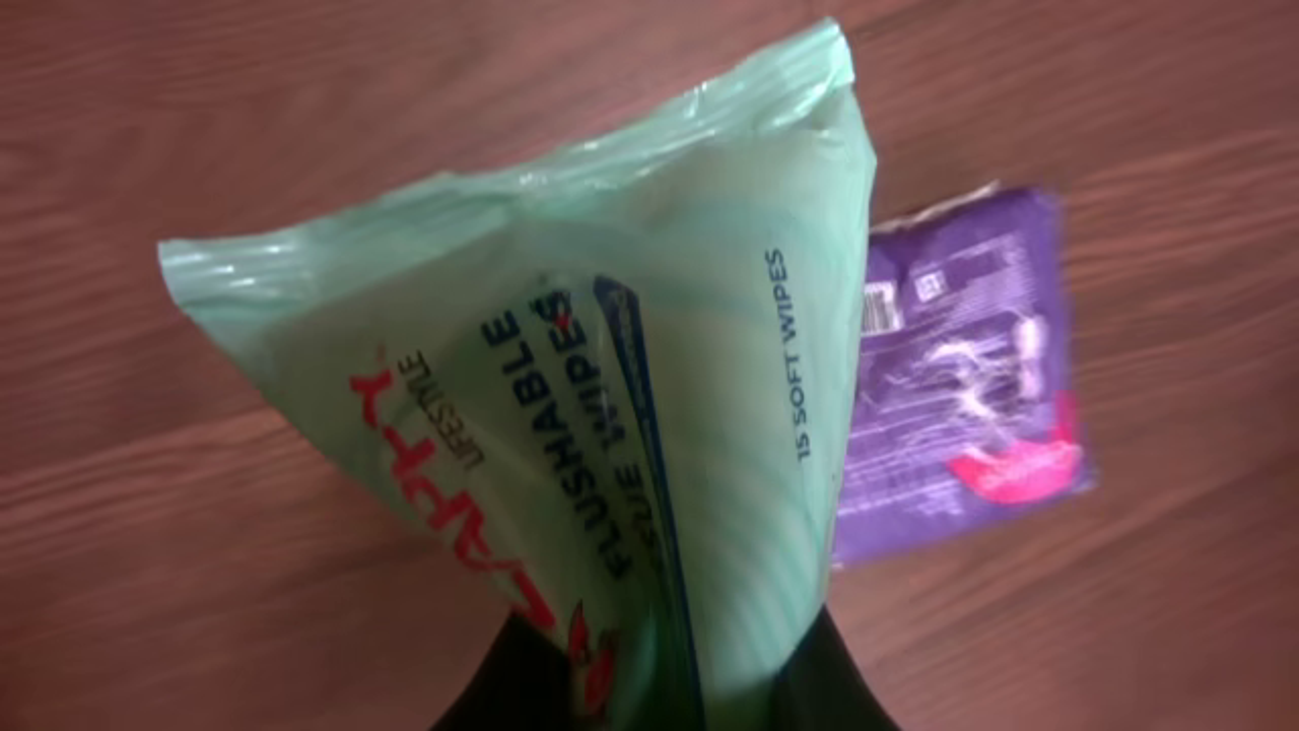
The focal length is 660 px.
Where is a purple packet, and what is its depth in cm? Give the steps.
Pixel: (967, 455)
Endpoints: (923, 212), (966, 530)
Size in pixels = √((966 − 923)² + (530 − 212)²) = 321 px
True size ≈ 12.8 cm
Depth = focal length × true size / size in pixels = 660 × 12.8 / 321 = 26.3 cm
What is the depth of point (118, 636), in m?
0.277
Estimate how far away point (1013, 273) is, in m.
0.247
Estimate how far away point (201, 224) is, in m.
0.265
